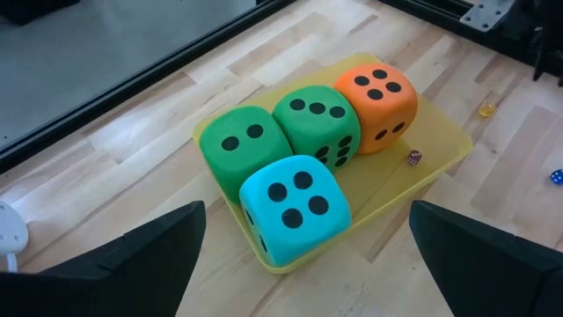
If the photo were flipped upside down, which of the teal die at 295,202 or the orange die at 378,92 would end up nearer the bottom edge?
The orange die.

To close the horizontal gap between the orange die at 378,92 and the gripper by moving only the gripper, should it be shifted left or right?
Right.

